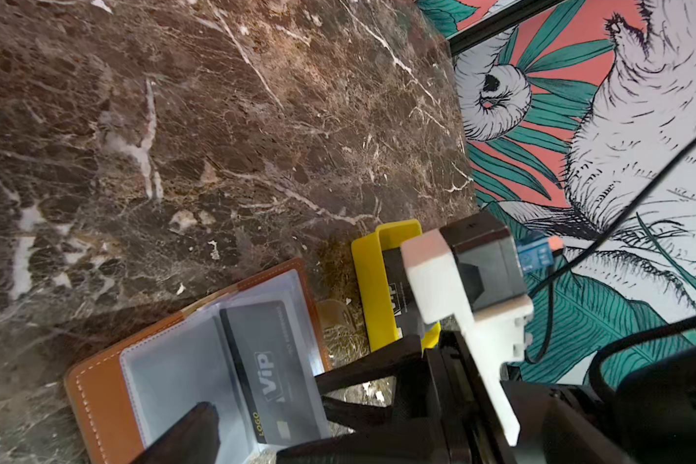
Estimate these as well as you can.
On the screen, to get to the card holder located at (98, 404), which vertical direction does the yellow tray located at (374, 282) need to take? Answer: down
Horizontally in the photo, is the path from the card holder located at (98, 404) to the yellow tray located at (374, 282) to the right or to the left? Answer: right
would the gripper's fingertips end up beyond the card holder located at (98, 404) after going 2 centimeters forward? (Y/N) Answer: N
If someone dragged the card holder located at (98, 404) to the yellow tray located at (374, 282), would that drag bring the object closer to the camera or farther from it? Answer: farther
